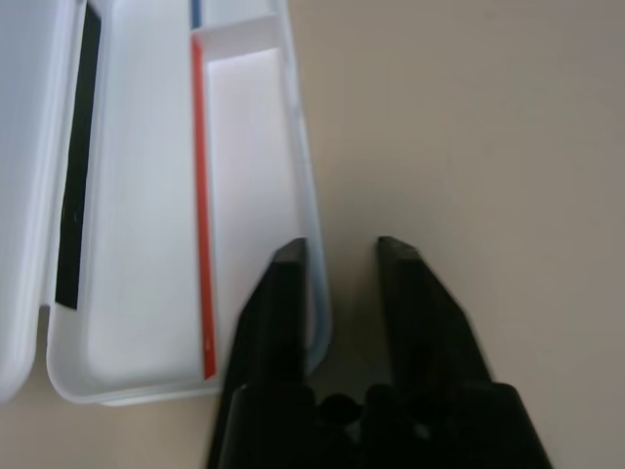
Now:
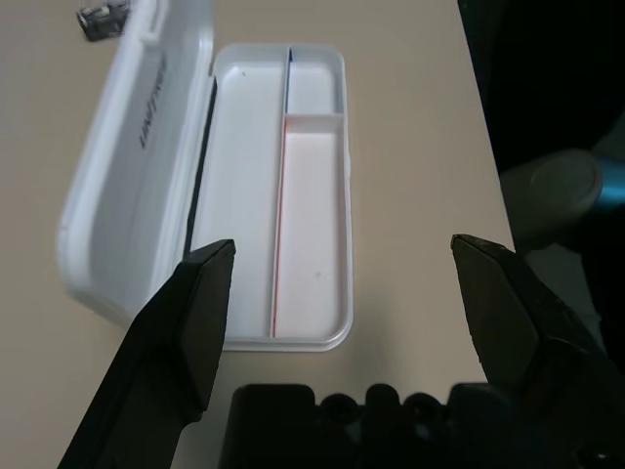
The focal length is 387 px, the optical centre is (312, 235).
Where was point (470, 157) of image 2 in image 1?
out of view
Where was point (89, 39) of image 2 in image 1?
out of view
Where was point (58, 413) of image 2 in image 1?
out of view
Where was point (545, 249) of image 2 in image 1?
out of view
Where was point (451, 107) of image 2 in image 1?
out of view
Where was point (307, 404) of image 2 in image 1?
on the gripper
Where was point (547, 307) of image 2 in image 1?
on the gripper
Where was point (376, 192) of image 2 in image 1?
out of view
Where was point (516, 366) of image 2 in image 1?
on the gripper
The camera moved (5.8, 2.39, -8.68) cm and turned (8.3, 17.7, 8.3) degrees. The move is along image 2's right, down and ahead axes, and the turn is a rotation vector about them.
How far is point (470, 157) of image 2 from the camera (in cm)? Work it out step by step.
Same point in image 1: out of view, so can't triangulate
Depth ≈ 24.1 cm
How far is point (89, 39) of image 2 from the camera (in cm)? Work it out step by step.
Same point in image 1: out of view, so can't triangulate
Depth ≈ 27.9 cm
